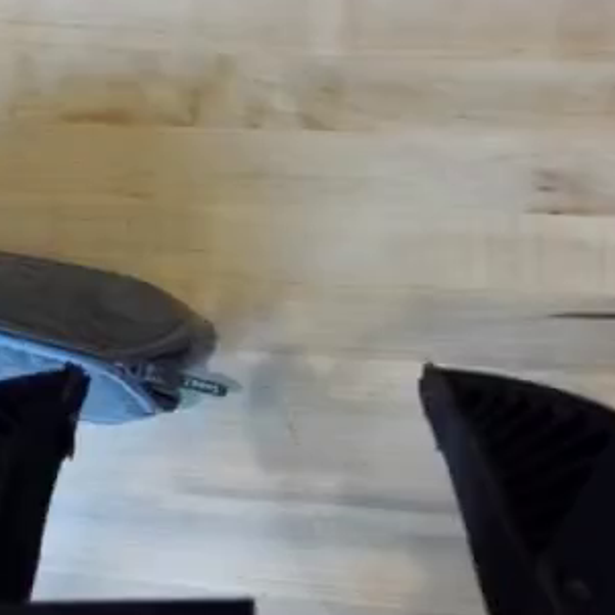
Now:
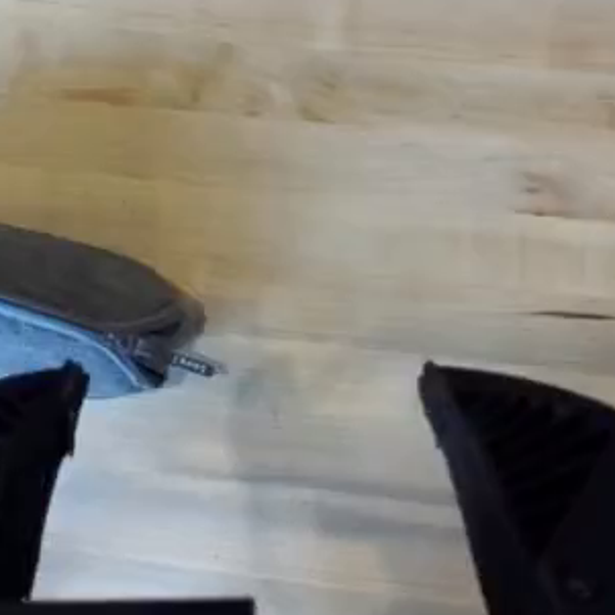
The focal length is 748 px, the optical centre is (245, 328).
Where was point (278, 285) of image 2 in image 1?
[289, 299]
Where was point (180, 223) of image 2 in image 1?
[187, 241]
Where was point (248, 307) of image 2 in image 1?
[259, 323]
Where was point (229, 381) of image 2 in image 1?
[243, 398]
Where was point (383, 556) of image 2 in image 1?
[408, 571]
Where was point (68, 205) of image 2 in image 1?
[73, 229]
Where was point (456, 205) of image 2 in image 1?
[467, 208]
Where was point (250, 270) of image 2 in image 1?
[259, 286]
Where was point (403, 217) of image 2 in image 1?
[413, 223]
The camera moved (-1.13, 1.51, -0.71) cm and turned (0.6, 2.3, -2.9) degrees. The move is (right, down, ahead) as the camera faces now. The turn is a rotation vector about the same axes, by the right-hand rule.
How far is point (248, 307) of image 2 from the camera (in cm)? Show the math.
In image 1: (259, 323)
Lens distortion: small
Without the rotation = (259, 323) rotated by (-0.6, -2.3, 2.9) degrees = (229, 331)
Shift in y = 331 - 307 = 24 px
Pixels from centre = 331 - 328 = 3 px
Depth = (focal length · move down - pixels from centre · move ahead) / shift = (748 · 1.51 - 3 · (-0.71)) / 24 = (1129.48 - (-2.13)) / 24 = 1131.61 / 24 = 47.2 cm
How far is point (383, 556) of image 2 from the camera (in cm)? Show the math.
In image 1: (408, 571)
Lens distortion: small
Without the rotation = (408, 571) rotated by (-0.6, -2.3, 2.9) degrees = (365, 585)
Shift in y = 585 - 556 = 29 px
Pixels from centre = 585 - 328 = 257 px
Depth = (focal length · move down - pixels from centre · move ahead) / shift = (748 · 1.51 - 257 · (-0.71)) / 29 = (1129.48 - (-182.47)) / 29 = 1311.95 / 29 = 45.2 cm
